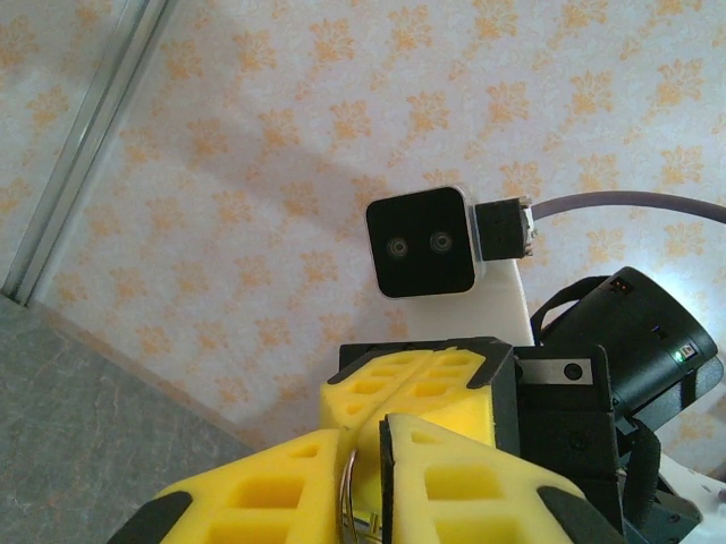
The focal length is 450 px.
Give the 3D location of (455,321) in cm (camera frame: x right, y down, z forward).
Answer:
(4.1, 2.0, 18.7)

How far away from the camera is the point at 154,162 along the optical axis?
0.597 meters

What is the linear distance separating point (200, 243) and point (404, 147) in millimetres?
309

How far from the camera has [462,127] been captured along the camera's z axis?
547 mm

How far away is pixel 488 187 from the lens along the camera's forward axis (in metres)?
0.566

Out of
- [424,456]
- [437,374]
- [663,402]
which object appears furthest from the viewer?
[663,402]

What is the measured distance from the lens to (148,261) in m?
0.640

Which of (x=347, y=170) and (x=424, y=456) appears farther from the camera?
(x=347, y=170)

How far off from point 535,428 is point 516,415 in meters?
0.016

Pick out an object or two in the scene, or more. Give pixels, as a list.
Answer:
- keyring (346, 496)

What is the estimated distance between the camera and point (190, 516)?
5.9 cm

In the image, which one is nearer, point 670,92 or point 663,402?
point 663,402

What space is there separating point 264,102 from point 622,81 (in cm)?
42.8

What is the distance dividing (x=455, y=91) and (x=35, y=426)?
624mm

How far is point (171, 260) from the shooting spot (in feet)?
2.090

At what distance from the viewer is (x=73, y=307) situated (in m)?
0.675

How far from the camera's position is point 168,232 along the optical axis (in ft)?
2.050

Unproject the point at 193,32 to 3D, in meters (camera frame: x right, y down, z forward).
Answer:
(-0.202, -0.296, 0.544)
